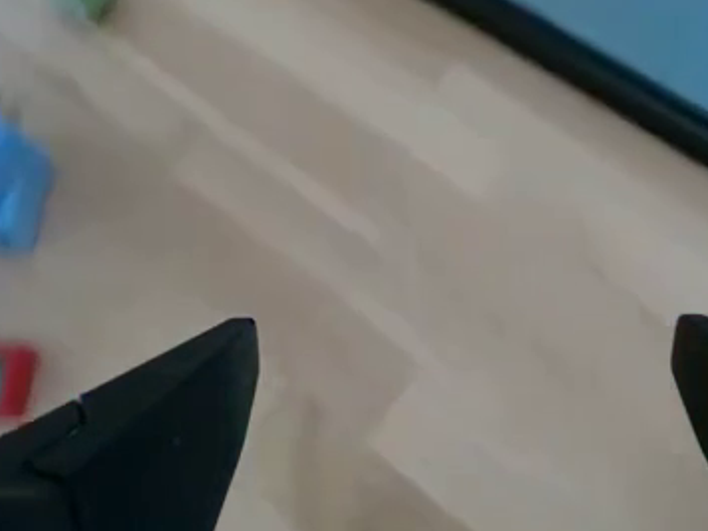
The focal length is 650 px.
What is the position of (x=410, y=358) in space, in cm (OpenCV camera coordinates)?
(2.9, 4.7, 32.7)

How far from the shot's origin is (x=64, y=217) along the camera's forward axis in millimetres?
368

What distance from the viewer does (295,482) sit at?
30.8cm

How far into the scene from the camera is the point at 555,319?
330 mm

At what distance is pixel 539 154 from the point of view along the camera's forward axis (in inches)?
14.48

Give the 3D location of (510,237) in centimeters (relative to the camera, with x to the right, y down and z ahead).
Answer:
(8.6, -1.5, 34.9)

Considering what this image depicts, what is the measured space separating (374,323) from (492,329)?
0.198ft

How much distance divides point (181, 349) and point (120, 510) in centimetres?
2.8

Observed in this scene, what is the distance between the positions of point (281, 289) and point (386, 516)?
4.86 inches

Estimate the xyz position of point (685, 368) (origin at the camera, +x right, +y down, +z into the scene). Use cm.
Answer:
(5.4, 1.7, 10.1)

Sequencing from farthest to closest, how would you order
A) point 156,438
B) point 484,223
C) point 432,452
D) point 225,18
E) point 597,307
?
point 225,18, point 484,223, point 597,307, point 432,452, point 156,438

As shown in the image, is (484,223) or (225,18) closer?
(484,223)

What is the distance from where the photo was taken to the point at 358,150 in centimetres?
37.5

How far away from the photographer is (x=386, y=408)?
31.8cm

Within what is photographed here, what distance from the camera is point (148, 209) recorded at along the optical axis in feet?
1.207

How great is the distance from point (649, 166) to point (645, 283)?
0.074 m

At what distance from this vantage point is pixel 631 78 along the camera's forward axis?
14.42 inches

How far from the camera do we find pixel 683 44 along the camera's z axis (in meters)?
1.427

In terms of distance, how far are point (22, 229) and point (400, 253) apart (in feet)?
0.651

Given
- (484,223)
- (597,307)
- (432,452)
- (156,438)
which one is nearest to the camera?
(156,438)

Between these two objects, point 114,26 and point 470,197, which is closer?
point 470,197

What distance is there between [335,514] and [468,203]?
174 millimetres

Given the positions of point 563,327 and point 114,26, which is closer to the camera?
point 563,327
